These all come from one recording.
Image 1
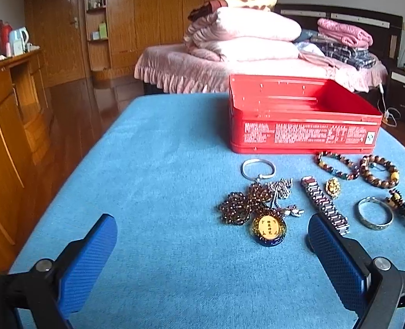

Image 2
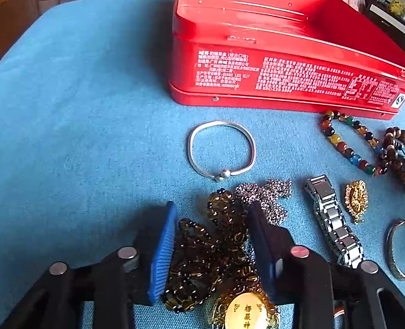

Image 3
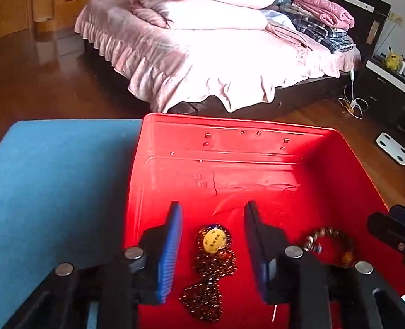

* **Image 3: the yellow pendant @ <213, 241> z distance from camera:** 21.4 centimetres
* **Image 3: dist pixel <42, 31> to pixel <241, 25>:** 269.0 centimetres
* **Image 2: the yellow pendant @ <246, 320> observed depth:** 9.1 centimetres
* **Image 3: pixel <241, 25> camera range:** 102.1 centimetres
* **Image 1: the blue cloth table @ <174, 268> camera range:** 18.7 centimetres
